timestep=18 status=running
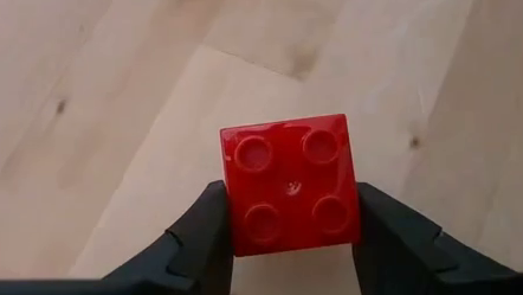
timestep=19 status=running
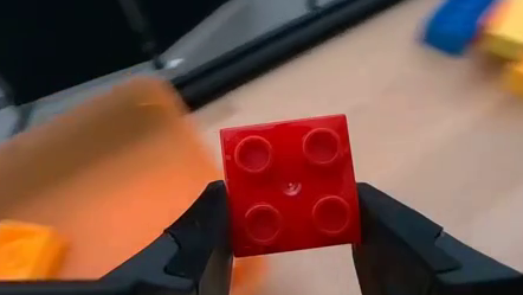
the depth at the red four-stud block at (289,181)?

The red four-stud block at (289,181) sits about 9.2 centimetres away.

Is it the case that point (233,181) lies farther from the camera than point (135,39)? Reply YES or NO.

NO.

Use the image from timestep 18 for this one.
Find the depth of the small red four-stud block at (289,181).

It's about 9.2 centimetres away.

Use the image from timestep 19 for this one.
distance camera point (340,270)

Depth: 20.9 centimetres.

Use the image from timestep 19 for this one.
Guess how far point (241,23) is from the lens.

About 154.6 centimetres from the camera.

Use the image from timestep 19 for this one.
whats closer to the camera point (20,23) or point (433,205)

Going with point (433,205).

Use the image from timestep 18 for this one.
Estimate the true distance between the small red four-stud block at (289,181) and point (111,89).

About 9.6 centimetres, straight-line.

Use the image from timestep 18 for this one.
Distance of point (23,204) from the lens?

Point (23,204) sits about 14.1 centimetres away.

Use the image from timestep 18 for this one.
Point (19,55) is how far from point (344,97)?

13.8 centimetres or so.

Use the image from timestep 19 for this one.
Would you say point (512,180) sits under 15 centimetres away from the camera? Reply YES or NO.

NO.

